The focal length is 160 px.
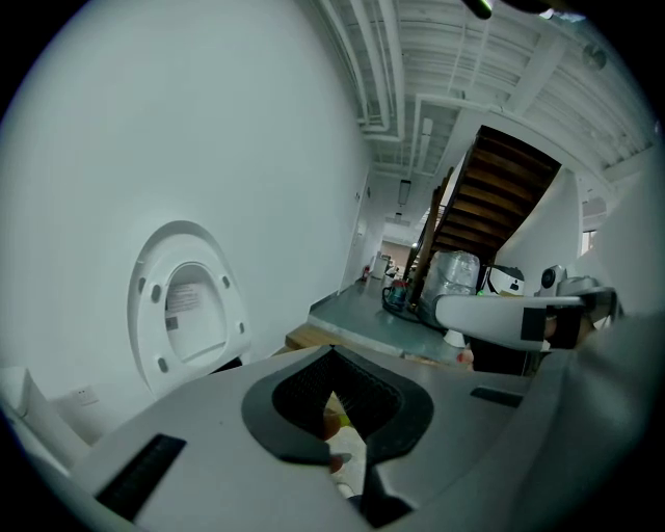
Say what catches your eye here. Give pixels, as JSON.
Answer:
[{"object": "seat", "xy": [152, 322]}]

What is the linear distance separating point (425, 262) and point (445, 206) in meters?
1.10

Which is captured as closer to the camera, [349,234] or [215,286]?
[215,286]

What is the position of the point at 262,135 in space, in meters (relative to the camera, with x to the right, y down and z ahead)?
(-0.324, -0.624, 0.580)

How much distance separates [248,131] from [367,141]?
6.752ft

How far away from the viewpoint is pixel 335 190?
1.43 metres

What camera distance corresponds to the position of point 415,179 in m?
2.55

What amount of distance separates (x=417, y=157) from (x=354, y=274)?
2.32 m

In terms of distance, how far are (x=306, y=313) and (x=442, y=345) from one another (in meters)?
1.53

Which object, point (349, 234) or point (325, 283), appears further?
point (349, 234)

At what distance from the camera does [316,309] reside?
1727 mm

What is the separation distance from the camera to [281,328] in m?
1.16

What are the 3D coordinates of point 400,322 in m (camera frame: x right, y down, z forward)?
(0.898, 0.720, 1.869)

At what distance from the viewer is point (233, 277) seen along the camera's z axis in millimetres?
548

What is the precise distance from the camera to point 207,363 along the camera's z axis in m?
0.43

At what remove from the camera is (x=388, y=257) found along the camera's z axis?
4409mm

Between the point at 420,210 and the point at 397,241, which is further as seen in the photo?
the point at 397,241

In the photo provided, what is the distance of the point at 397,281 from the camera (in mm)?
2661
